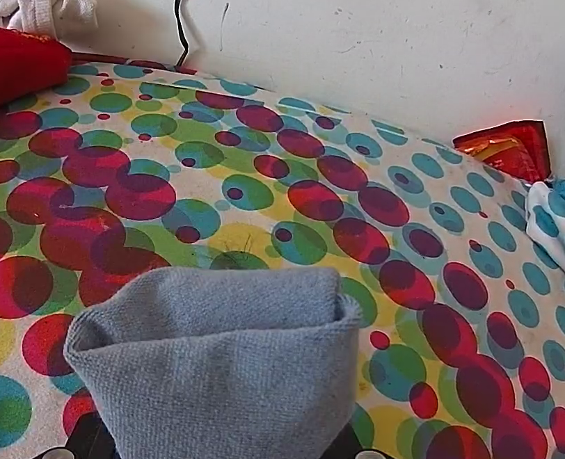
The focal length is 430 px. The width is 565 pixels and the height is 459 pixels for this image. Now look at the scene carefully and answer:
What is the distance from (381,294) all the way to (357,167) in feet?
0.30

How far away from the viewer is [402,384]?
14.7cm

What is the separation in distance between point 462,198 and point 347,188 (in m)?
0.09

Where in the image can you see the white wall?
(424, 6)

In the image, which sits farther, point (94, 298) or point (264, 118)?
point (264, 118)

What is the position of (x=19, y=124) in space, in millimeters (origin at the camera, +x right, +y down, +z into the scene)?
(-138, -60, 194)

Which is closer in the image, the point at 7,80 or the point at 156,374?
the point at 156,374

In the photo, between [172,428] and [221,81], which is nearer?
[172,428]

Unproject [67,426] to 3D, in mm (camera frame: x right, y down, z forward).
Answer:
(-61, 57, 103)

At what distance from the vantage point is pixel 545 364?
0.18 m

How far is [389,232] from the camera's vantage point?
8.22 inches

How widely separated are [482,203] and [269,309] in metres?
0.23

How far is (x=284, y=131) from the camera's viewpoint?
24.9 centimetres

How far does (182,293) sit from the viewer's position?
77 mm

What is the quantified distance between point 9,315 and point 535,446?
0.21 metres

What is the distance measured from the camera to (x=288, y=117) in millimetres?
260

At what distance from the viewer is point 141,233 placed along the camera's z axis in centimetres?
16.4

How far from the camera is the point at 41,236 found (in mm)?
148
